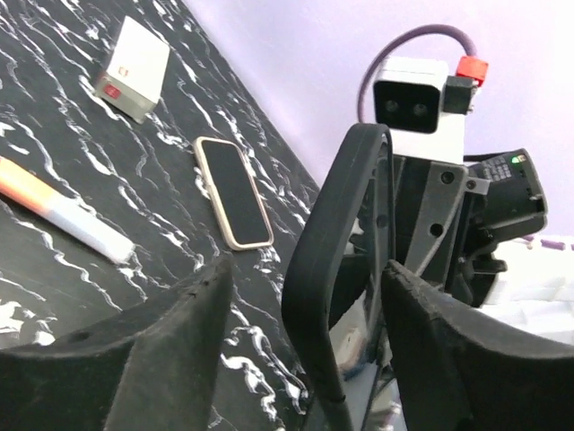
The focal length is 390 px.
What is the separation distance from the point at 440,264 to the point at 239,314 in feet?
0.827

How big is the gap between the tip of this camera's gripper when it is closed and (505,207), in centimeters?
21.3

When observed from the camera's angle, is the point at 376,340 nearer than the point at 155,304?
No

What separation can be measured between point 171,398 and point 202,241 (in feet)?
1.172

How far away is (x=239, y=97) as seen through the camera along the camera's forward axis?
2.076ft

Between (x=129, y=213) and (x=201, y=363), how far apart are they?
30.6 centimetres

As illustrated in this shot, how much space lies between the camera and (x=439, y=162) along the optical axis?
0.751 ft

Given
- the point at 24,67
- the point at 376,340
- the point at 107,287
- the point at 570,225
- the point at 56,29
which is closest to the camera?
the point at 376,340

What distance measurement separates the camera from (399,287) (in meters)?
0.110

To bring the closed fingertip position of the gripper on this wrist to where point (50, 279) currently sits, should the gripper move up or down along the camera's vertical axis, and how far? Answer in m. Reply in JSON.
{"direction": "down", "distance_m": 0.029}

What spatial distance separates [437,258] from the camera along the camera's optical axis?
0.764ft

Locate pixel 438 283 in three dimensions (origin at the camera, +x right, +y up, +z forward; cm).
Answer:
(9.5, -4.3, 23.7)

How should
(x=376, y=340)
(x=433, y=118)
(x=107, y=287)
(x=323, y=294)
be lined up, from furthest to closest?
(x=107, y=287) → (x=433, y=118) → (x=376, y=340) → (x=323, y=294)

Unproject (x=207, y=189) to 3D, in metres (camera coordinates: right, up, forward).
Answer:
(-0.095, 0.032, 0.476)

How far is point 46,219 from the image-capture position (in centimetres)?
31.9

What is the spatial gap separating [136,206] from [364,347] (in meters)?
0.286

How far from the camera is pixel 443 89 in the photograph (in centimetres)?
22.2

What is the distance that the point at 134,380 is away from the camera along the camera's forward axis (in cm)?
6.6

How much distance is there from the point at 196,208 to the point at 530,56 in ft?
1.671

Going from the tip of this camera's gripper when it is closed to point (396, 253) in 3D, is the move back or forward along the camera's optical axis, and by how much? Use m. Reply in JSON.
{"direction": "forward", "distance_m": 0.069}

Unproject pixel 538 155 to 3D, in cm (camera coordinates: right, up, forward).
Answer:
(39.9, 9.4, 58.6)

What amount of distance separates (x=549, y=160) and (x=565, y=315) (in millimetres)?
309

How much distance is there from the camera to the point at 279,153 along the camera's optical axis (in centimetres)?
64.9

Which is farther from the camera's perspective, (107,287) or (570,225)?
(570,225)

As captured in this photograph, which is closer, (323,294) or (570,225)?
(323,294)

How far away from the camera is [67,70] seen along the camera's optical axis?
401 millimetres

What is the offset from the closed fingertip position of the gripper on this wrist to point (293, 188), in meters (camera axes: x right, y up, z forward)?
(0.005, 0.064, 0.486)
